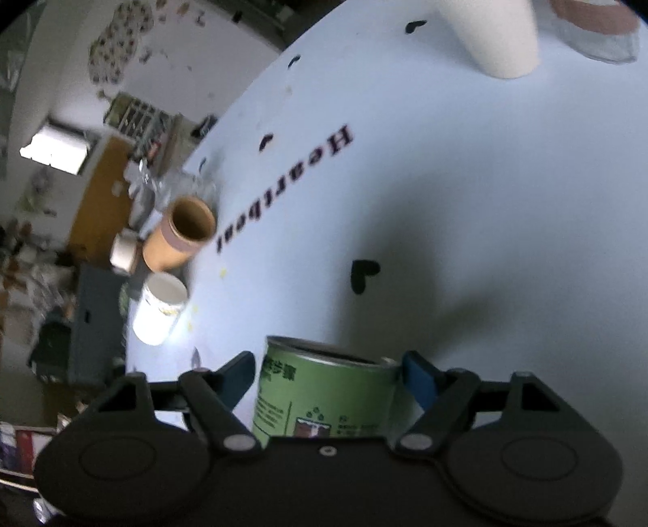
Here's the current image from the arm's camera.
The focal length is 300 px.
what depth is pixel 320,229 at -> 18.5 centimetres.
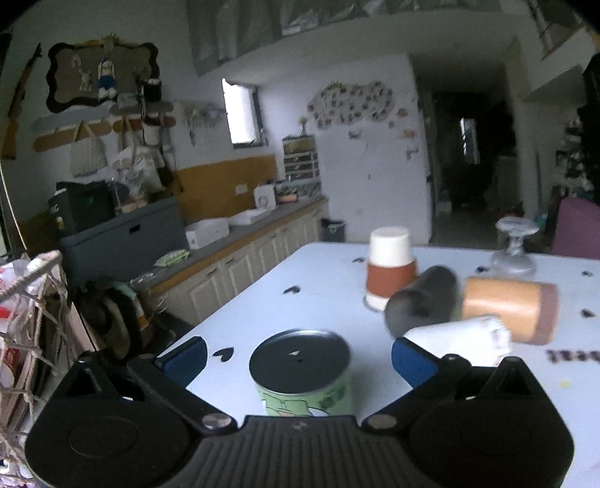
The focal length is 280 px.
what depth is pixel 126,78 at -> 134.6 centimetres.
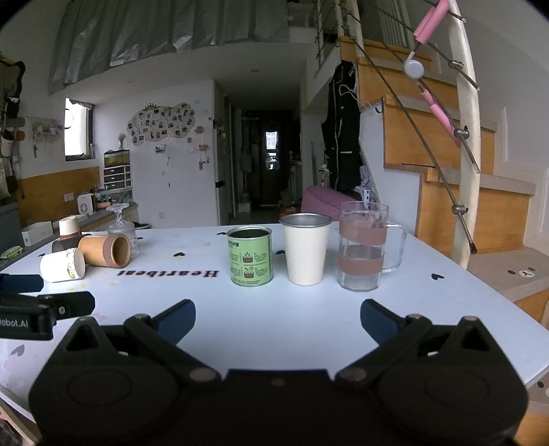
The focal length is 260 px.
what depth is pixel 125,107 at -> 251.6 centimetres.
